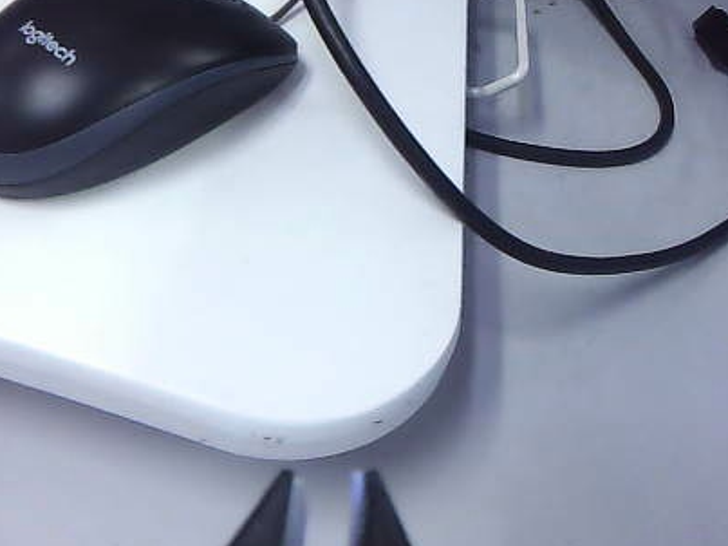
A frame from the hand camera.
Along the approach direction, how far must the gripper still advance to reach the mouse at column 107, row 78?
131 millimeters
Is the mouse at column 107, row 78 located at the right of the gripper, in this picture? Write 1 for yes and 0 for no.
0
